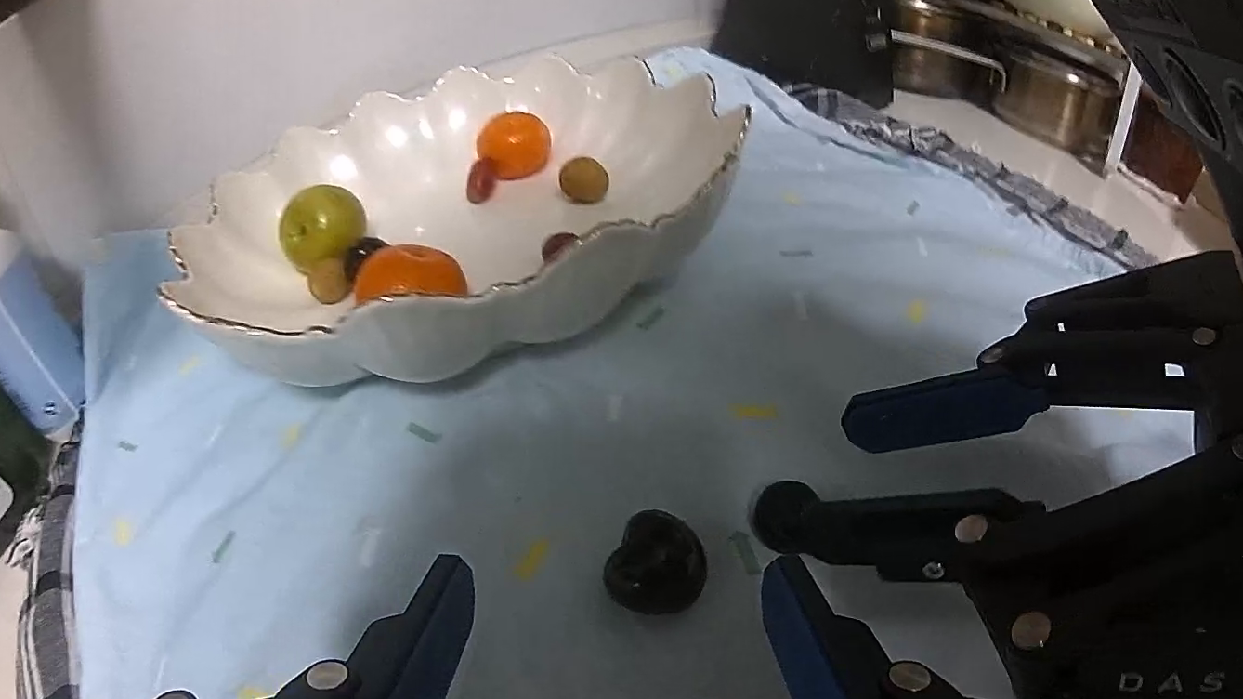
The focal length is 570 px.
<question>Which one is physically more compact, the dark wrinkled fruit at 657,573 or the green fruit at 321,220?</question>
<answer>the dark wrinkled fruit</answer>
<question>Horizontally in the photo, is the path from the dark wrinkled fruit at 657,573 to the green fruit at 321,220 to the right or to the left?</question>
<answer>left</answer>
<question>Toward the green fruit at 321,220: does the dark wrinkled fruit at 657,573 go closer to the camera or farther from the camera?</question>
<answer>farther</answer>
<question>When the dark wrinkled fruit at 657,573 is moved to the white scalloped bowl at 403,152, does it go right or left in the photo?</question>
<answer>left</answer>
<question>Within the camera frame, is the dark wrinkled fruit at 657,573 situated up or down from the white scalloped bowl at 403,152?</question>
<answer>down</answer>
